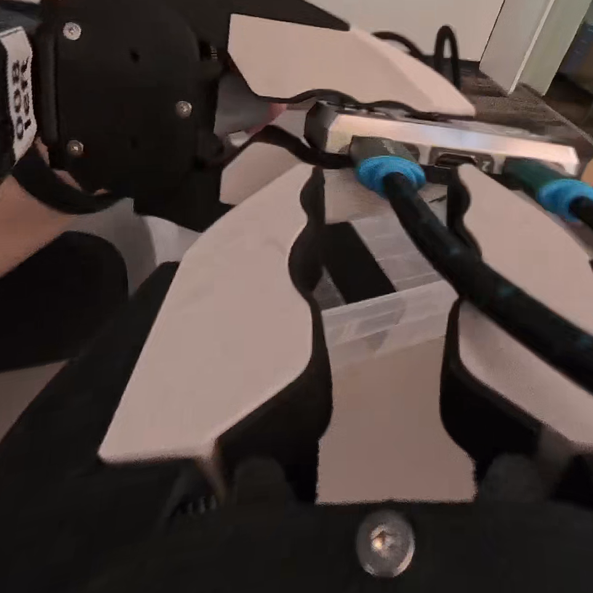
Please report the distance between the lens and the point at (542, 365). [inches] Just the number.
2.8
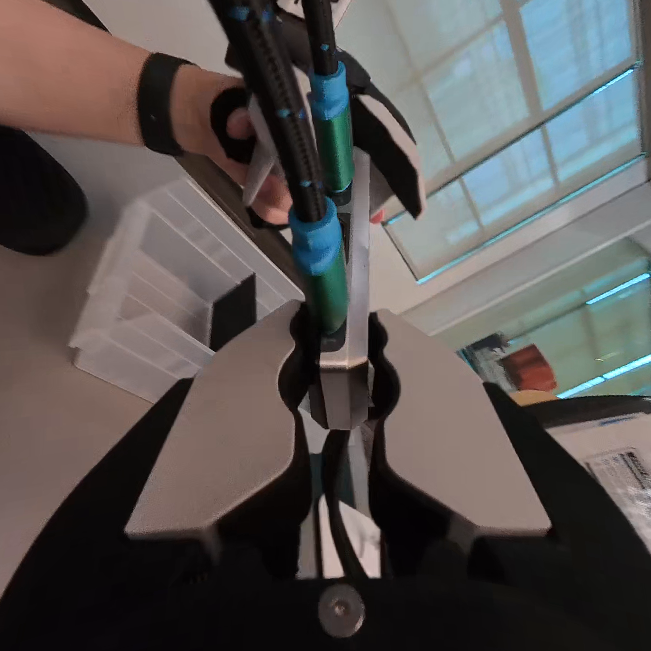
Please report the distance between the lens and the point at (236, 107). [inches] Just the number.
8.8
